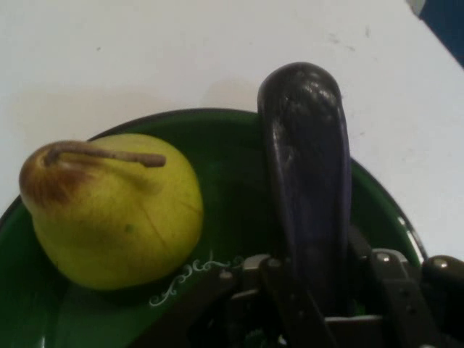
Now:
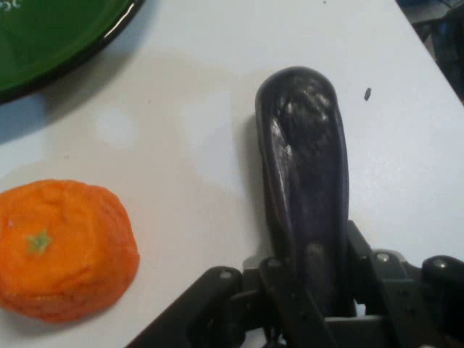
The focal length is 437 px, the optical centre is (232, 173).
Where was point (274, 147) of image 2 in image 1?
moved
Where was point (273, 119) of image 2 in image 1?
moved
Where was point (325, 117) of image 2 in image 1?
moved
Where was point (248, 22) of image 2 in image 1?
out of view
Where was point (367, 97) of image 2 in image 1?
out of view
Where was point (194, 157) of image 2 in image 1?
out of view
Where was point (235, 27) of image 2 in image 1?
out of view
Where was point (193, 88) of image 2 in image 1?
out of view
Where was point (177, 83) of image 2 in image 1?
out of view
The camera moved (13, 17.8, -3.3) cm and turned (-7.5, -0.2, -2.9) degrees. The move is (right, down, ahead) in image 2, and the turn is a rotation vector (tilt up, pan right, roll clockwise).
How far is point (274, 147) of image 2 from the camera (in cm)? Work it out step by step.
Same point in image 1: it moved, so can't triangulate
Estimated depth ≈ 17.2 cm
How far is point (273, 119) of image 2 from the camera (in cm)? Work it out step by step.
Same point in image 1: it moved, so can't triangulate
Estimated depth ≈ 17.6 cm
